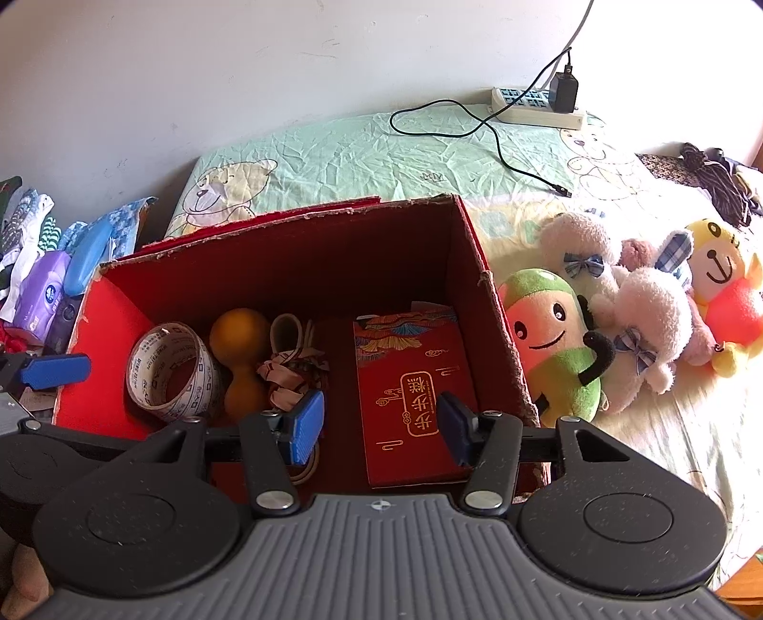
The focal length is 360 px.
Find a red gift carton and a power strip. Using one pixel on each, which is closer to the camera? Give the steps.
Red gift carton: pixel (409, 356), depth ≈ 26.3 cm
Power strip: pixel (531, 110), depth ≈ 50.4 cm
Compare the depths: 26.3 < 50.4
Closer: red gift carton
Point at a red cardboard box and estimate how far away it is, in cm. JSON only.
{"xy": [329, 265], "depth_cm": 27.4}
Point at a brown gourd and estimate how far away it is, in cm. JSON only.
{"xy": [239, 336], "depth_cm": 27.5}
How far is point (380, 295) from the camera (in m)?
0.31
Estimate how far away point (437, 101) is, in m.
0.57
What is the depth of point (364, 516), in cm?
5.2
